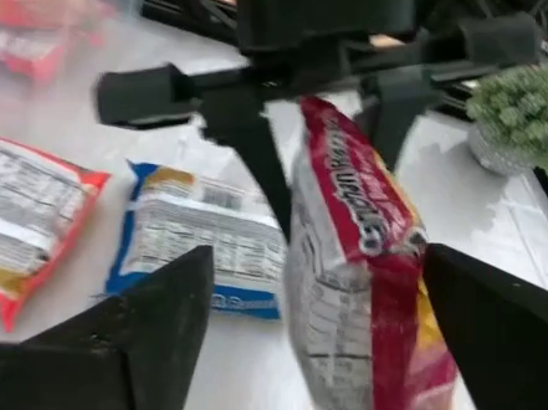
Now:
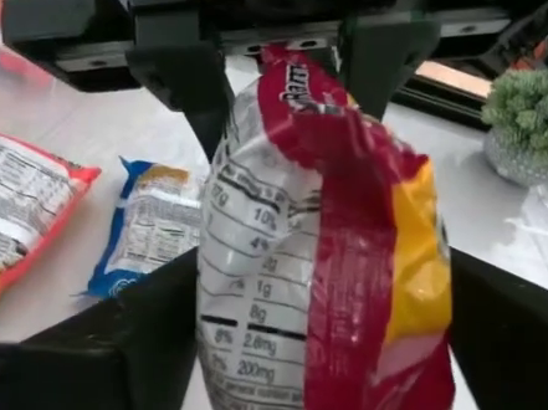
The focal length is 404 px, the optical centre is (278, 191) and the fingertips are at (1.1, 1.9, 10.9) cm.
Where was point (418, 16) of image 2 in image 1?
[427, 75]
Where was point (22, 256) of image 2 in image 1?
[46, 262]
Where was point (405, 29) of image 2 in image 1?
[419, 87]
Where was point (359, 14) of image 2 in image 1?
[379, 73]
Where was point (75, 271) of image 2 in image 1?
[91, 272]
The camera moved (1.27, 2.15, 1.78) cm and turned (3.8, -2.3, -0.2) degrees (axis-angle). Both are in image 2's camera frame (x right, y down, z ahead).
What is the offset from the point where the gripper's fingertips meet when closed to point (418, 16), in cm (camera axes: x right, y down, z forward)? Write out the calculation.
In image 1: (427, 75)
Lens distortion: small
Corrected for the turn = (427, 75) rotated by (-3.8, 2.3, 0.2) degrees = (443, 102)
Parallax in y = 102 − 16 = 86 px
Pixels from centre = 102 − 191 = -89 px
Depth = (focal length × move down − pixels from centre × move ahead) ÷ parallax = (404 × 2.15 − (-89) × 1.78) ÷ 86 = (868.6 − (-158.42)) ÷ 86 = 1027.02 ÷ 86 = 11.9 cm
Right of the camera = (x − centre x) × depth ÷ focal length = (418 − 278) × 11.9 ÷ 404 = 4.1 cm
Down from the camera = (y − centre y) × depth ÷ focal length = (16 − 191) × 11.9 ÷ 404 = -5.2 cm
Offset = (right, down, depth) − fingertips = (4.1, -5.2, 11.9) − (1.1, 1.9, 10.9) = (3.0, -7.1, 1.0) cm
Would the fingertips close on that exact spot? no
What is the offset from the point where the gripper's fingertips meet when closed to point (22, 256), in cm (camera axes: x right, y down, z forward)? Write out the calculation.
In image 1: (46, 262)
Lens distortion: small
Corrected for the turn = (46, 262) rotated by (-3.8, 2.3, 0.2) degrees = (64, 287)
Parallax in x = 64 − 22 = 42 px
Pixels from centre = 64 − 278 = -214 px
Depth = (focal length × move right − pixels from centre × move ahead) ÷ parallax = (404 × 1.27 − (-214) × 1.78) ÷ 42 = (513.08 − (-380.92)) ÷ 42 = 894 ÷ 42 = 21.3 cm
Right of the camera = (x − centre x) × depth ÷ focal length = (22 − 278) × 21.3 ÷ 404 = -13.5 cm
Down from the camera = (y − centre y) × depth ÷ focal length = (256 − 191) × 21.3 ÷ 404 = 3.4 cm
Offset = (right, down, depth) − fingertips = (-13.5, 3.4, 21.3) − (1.1, 1.9, 10.9) = (-14.6, 1.5, 10.4) cm
Would the fingertips close on that exact spot? no
